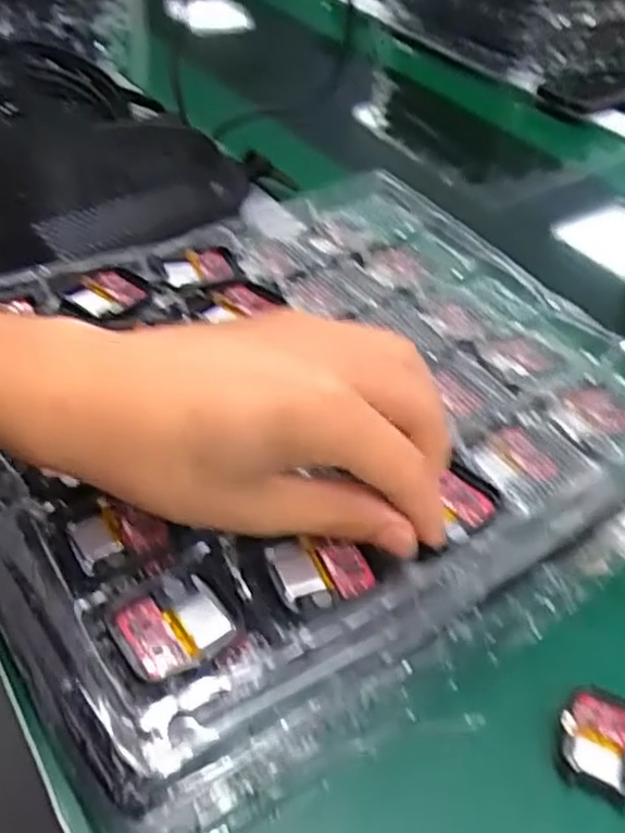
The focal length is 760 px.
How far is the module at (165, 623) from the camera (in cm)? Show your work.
Edge pixels: (124, 659), (218, 599)
True size ≈ 3.9 cm
Apparent size = √((218 − 124)² + (659 − 599)²) = 112 px
Depth = focal length × true size ÷ apparent size = 760 × 3.9 ÷ 112 = 26.5 cm
